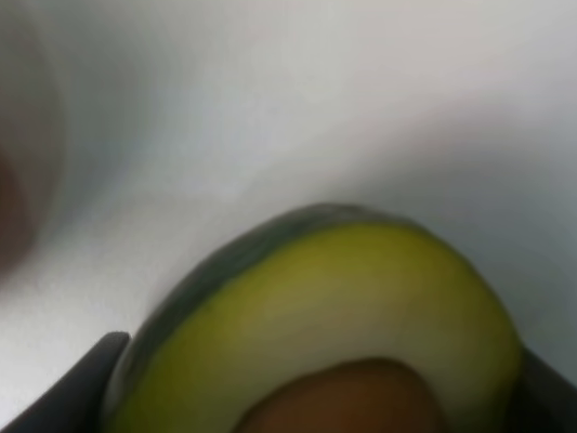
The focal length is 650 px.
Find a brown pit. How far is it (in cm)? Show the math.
Location: (371, 405)
Endpoints: (257, 405), (437, 405)
Span in pixels = 437 - 257 = 180 px
Physical span ≈ 2.6 cm
Depth = focal length · physical span / span in pixels = 650 · 2.6 / 180 = 9.4 cm
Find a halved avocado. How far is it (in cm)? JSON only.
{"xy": [330, 286], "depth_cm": 9.0}
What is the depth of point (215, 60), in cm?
12.6
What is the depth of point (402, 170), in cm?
12.8
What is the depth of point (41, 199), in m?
0.14
